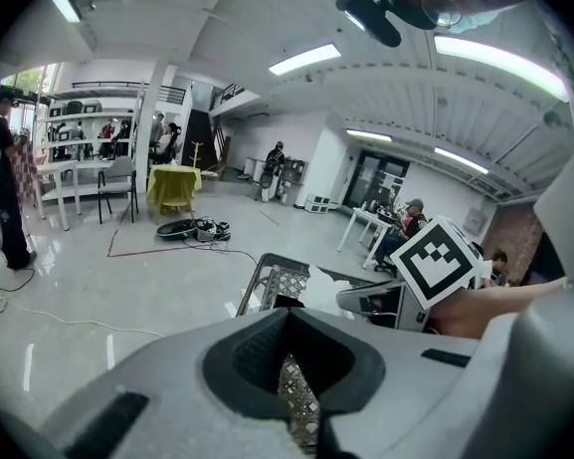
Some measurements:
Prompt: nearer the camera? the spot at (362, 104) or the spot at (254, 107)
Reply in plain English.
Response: the spot at (362, 104)

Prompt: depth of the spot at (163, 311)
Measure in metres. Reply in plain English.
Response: The spot at (163, 311) sits about 0.74m away.

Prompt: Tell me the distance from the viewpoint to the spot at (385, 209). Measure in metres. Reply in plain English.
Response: Close to 2.03m.

